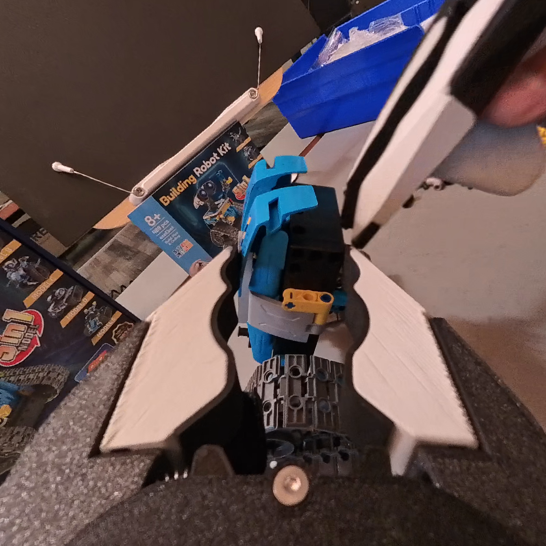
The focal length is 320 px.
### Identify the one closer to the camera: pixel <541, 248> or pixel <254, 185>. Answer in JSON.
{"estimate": "pixel <254, 185>"}

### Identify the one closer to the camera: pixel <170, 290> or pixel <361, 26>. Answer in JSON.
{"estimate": "pixel <170, 290>"}

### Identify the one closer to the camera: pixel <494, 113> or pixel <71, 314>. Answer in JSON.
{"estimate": "pixel <494, 113>"}

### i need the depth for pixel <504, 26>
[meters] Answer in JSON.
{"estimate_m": 0.088}

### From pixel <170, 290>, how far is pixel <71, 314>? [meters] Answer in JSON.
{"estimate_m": 0.133}

